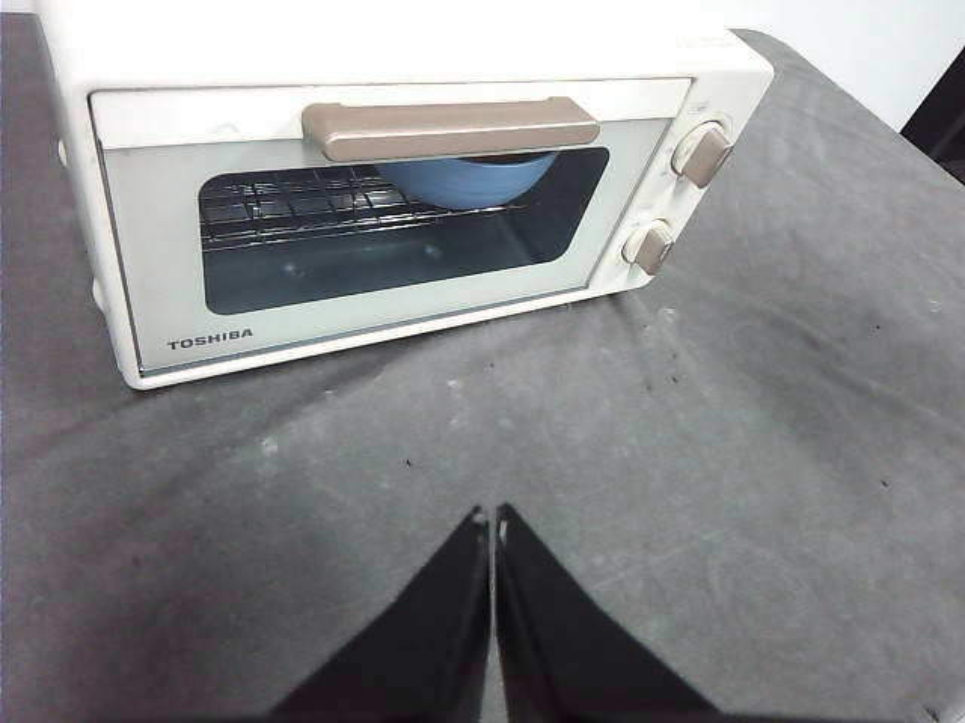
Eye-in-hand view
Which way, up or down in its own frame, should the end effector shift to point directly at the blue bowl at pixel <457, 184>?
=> up
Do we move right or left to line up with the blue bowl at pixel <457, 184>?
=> left
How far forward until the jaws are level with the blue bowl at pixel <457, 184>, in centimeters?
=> 27.3 centimeters
